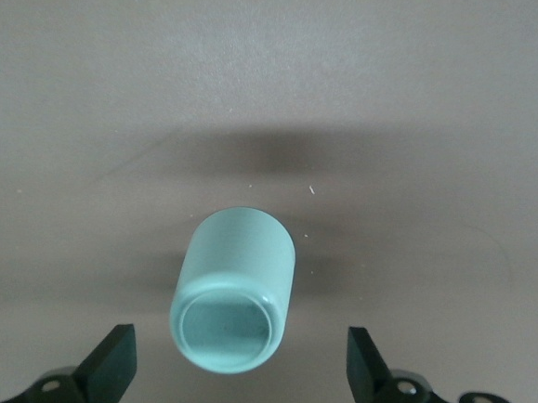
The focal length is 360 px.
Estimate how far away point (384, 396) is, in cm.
10.2
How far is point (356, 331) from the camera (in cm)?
13.9
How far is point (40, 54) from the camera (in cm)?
21.6
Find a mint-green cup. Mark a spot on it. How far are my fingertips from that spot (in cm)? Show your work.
Where the fingertips would meet: pixel (245, 335), depth ~ 16.4 cm
Mint-green cup: pixel (228, 314), depth ~ 17.1 cm
Forward = object depth - fingertip depth = 17.1 - 16.4 = 0.7 cm
Right of the fingertips ~ -0.9 cm
Down from the fingertips ~ -0.8 cm
Distance = sqrt(forward**2 + right**2 + down**2) = sqrt(0.7**2 + (-0.9)**2 + (-0.8)**2) = 1.4 cm
